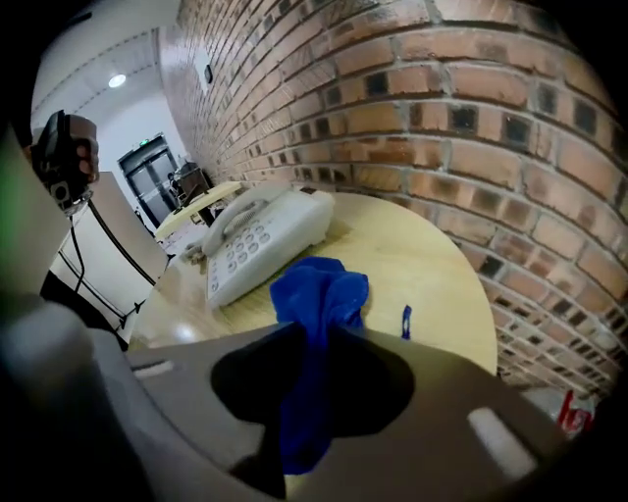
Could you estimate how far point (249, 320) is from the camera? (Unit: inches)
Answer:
6.2
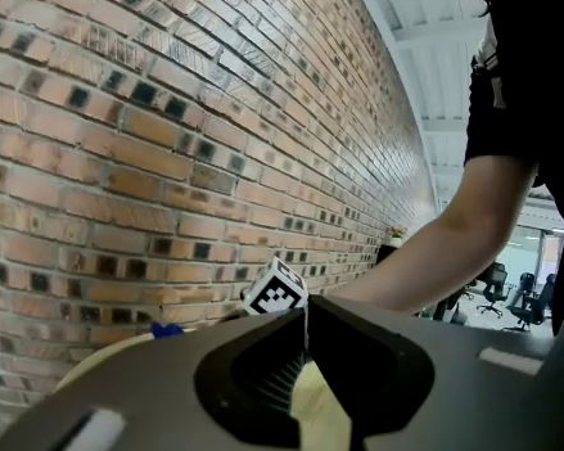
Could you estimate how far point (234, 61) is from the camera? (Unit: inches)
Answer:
16.1
